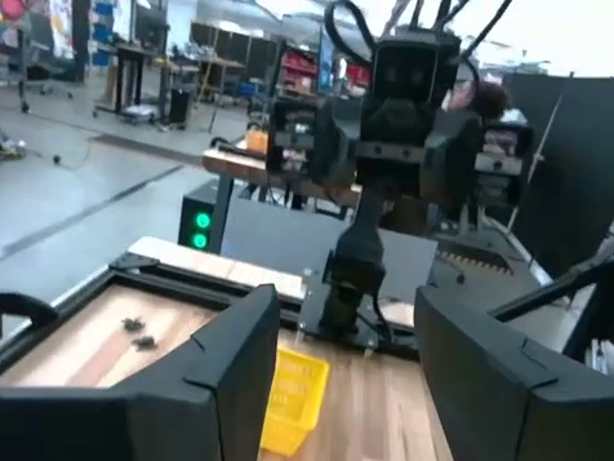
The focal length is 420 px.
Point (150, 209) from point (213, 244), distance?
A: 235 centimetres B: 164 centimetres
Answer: B
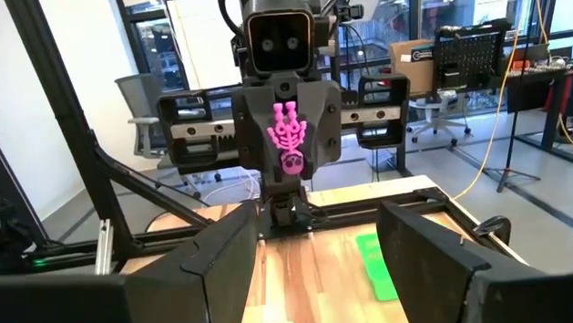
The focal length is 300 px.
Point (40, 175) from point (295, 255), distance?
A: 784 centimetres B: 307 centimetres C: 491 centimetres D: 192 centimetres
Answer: B
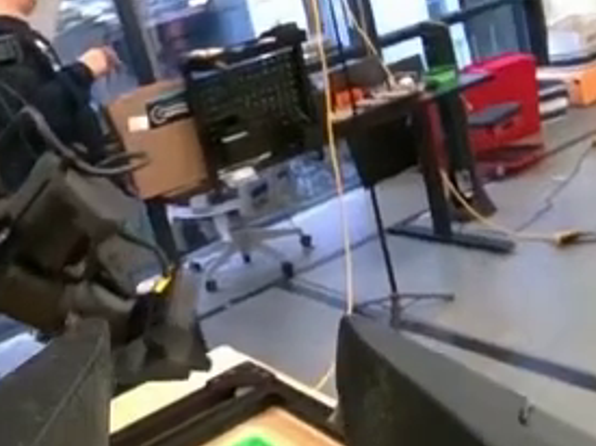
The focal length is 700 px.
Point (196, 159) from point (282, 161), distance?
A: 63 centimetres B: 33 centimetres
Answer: B
